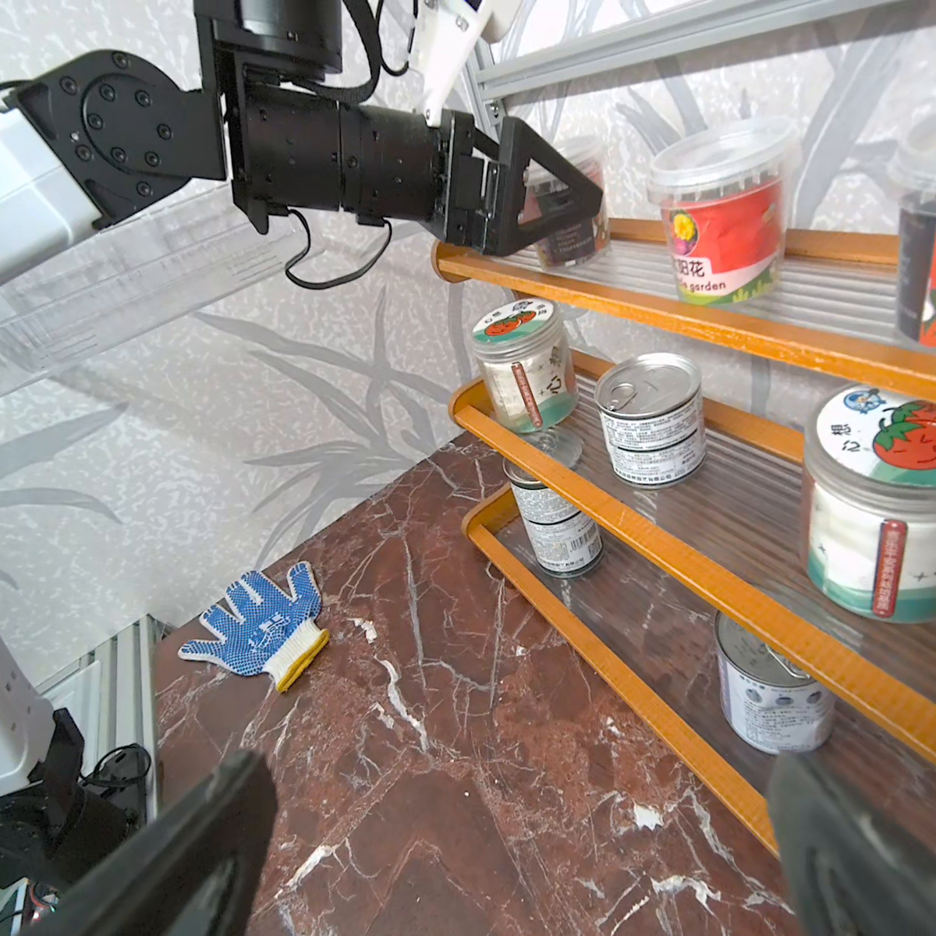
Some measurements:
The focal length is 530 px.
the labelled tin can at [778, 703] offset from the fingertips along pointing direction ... 174 millimetres
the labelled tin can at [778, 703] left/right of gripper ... Right
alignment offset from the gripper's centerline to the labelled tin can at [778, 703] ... 161 millimetres to the right / 182 millimetres down
